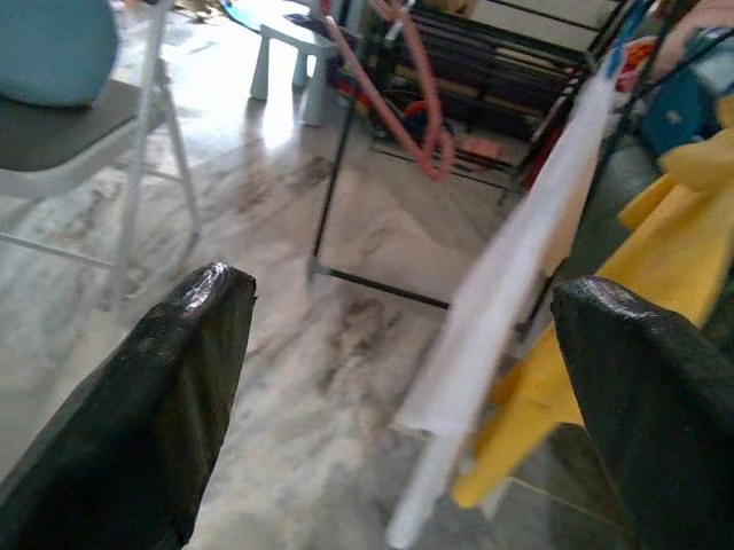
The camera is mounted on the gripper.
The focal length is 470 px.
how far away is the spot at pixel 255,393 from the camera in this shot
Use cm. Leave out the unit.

89.4

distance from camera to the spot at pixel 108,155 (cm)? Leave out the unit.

74.0

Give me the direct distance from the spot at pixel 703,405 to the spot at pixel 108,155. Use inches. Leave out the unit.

33.2

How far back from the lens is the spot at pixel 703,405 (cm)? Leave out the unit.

6.0

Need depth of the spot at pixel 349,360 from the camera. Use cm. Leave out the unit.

98.6

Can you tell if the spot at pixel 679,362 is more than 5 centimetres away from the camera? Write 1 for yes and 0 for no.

1

